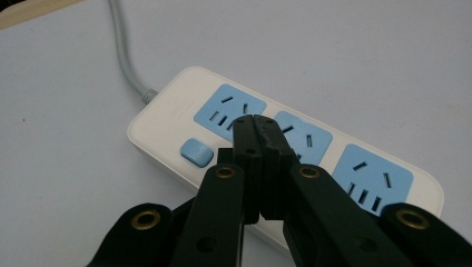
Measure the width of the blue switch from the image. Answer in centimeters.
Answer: 1.2 centimetres
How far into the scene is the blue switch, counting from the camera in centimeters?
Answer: 13.4 centimetres
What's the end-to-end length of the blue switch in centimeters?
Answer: 1.8 centimetres
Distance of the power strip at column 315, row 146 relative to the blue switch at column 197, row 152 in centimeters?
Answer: 6.5 centimetres
